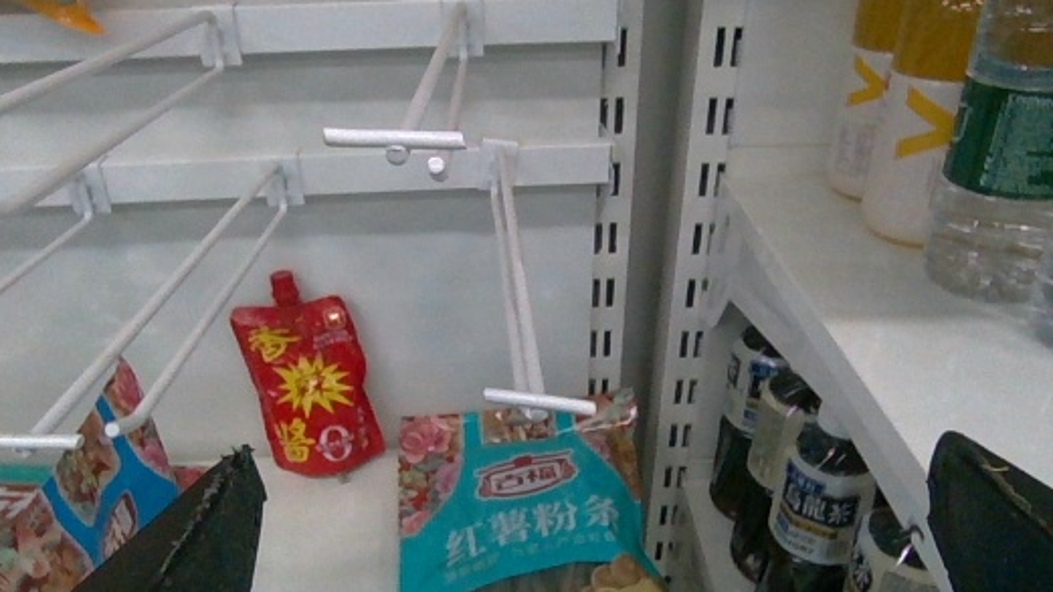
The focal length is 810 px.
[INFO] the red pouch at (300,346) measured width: 8.9 cm
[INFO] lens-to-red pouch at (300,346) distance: 63.6 cm
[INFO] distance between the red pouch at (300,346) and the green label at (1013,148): 49.0 cm
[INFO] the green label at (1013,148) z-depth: 39.1 cm
